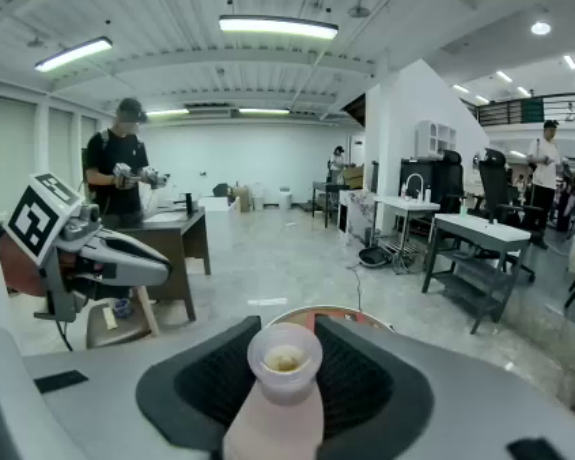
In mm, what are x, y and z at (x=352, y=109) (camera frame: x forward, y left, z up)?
(4386, -1604, 2925)

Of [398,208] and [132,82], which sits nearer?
[398,208]

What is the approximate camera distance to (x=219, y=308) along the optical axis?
1.67 metres

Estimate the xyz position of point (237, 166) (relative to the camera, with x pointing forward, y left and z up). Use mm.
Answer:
(5653, 1461, 1811)

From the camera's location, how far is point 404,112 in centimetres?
334.3

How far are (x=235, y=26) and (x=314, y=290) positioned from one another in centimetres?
273.6

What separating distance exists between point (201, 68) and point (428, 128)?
4481mm

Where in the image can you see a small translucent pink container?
[284, 366]

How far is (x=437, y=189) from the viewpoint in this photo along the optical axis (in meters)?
2.21

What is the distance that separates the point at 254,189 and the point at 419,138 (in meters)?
4.43

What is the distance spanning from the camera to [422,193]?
86.74 inches

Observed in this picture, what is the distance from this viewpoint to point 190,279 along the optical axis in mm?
2053

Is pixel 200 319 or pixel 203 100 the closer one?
pixel 200 319

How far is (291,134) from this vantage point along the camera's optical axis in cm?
563.4

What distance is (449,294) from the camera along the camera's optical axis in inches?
68.19

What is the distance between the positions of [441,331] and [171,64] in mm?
4381

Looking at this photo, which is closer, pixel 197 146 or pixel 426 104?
pixel 426 104

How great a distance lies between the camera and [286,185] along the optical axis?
5998 millimetres
